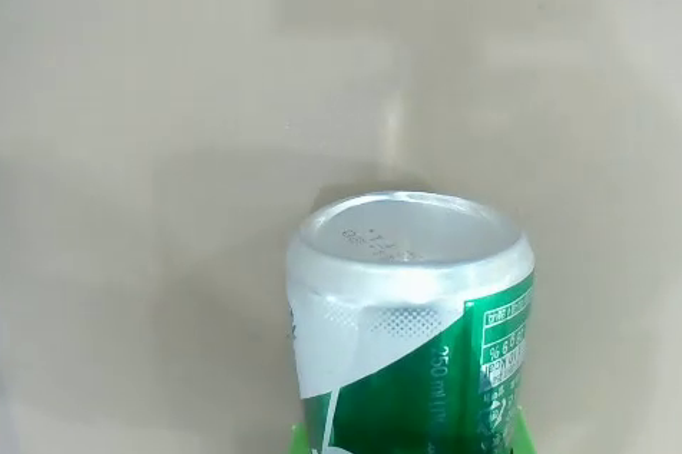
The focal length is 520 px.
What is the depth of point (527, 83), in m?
0.117
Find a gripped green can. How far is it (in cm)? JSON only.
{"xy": [414, 424], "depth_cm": 9.7}
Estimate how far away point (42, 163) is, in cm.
12.2
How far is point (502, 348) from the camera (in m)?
0.097
